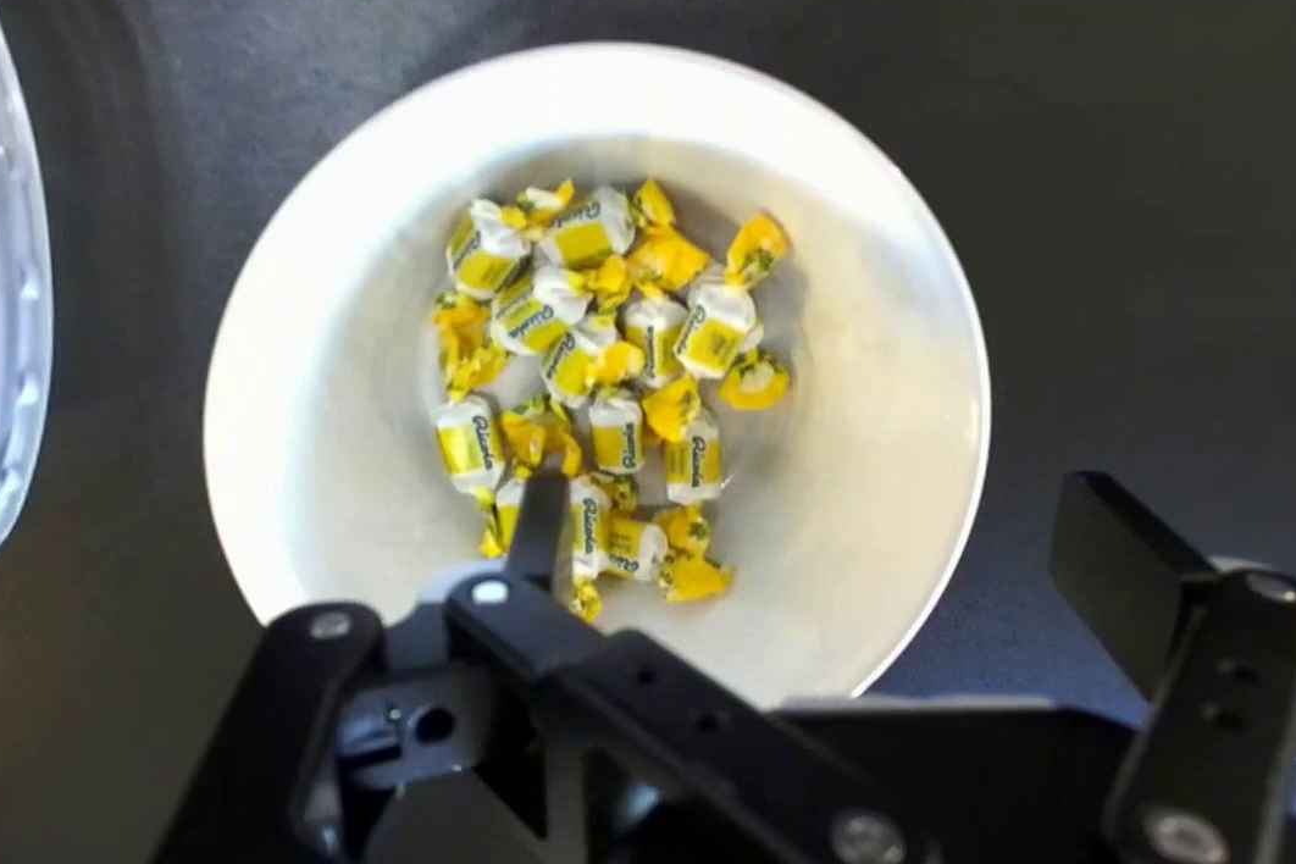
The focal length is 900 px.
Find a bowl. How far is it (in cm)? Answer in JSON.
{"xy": [865, 375], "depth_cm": 21.6}
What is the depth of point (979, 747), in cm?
9.0
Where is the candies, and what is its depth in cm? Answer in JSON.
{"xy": [616, 431], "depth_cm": 23.5}
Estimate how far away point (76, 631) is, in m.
0.271
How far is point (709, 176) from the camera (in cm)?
21.1
